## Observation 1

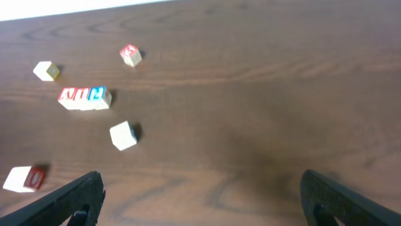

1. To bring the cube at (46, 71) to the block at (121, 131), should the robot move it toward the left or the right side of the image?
Right
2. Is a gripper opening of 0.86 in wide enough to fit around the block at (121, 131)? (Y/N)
N
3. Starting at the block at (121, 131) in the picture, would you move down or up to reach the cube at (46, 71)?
Up
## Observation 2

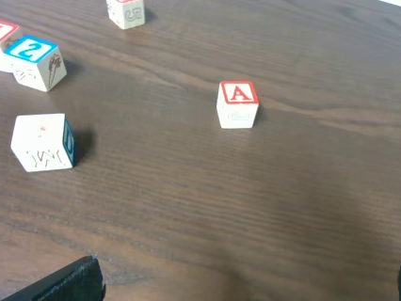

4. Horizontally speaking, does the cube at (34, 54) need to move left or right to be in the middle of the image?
Right
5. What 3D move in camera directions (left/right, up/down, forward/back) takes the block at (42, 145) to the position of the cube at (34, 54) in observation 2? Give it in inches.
1.4 in left, 3.0 in up and 1.7 in forward
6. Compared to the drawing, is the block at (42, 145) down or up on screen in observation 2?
Down
